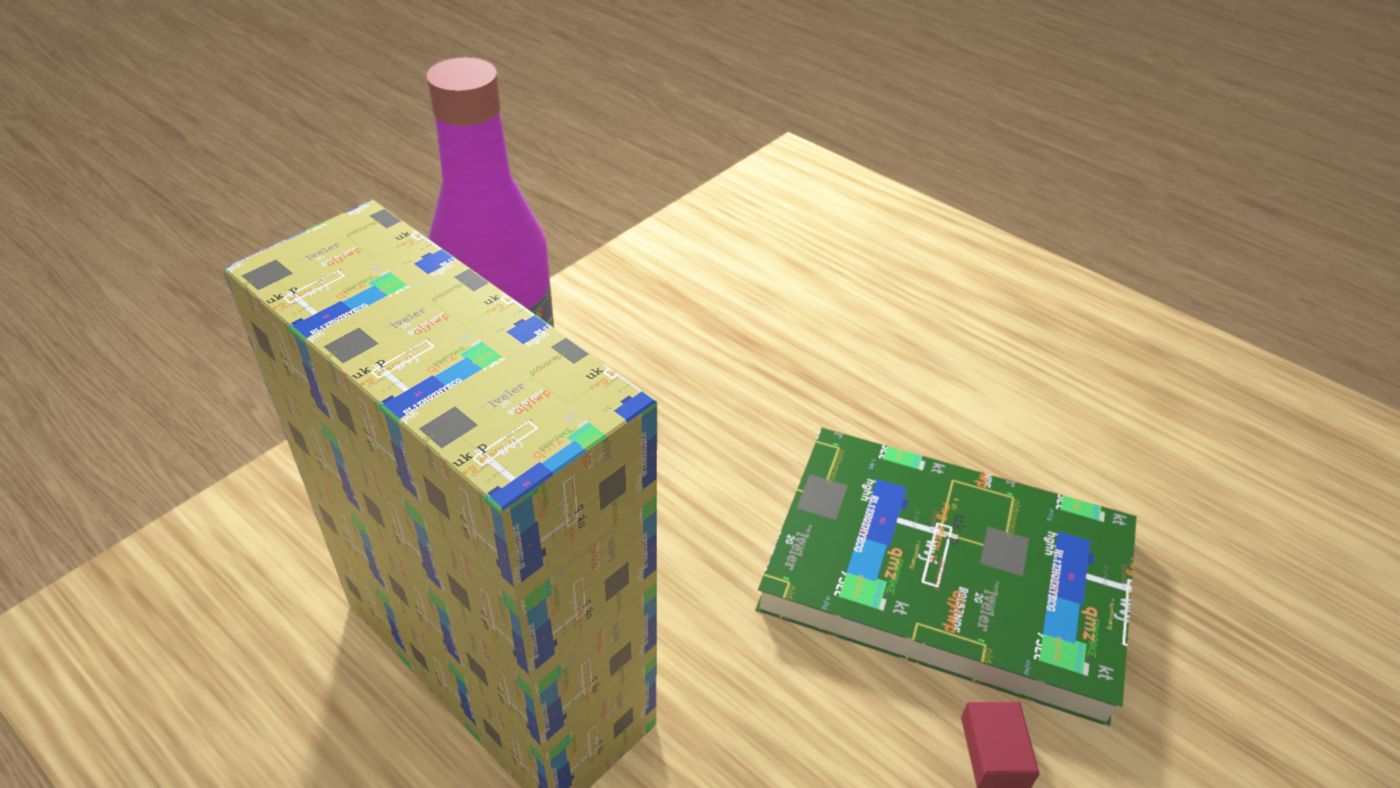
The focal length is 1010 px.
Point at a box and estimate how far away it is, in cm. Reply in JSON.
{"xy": [469, 487], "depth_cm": 29.9}
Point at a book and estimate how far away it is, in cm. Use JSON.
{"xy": [958, 573], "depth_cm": 52.0}
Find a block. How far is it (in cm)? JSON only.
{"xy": [999, 745], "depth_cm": 45.7}
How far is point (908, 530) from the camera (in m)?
0.539
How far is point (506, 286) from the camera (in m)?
0.494
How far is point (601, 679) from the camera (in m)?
0.403
